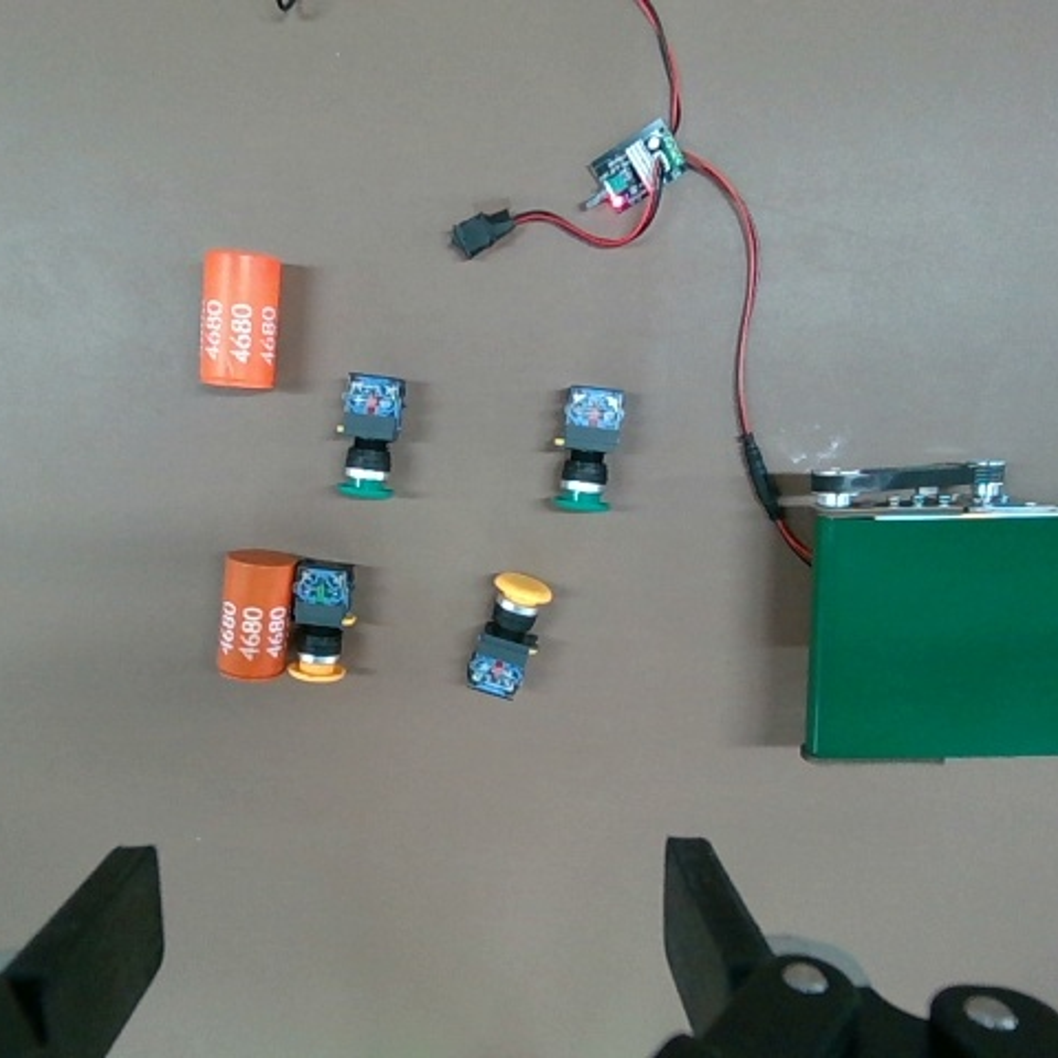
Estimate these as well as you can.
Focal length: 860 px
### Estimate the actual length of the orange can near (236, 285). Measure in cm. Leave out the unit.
8.0

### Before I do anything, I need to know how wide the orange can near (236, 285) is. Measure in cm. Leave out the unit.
4.6

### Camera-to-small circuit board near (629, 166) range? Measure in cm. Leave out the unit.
51.6

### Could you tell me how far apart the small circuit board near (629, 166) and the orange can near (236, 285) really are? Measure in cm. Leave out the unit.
24.8

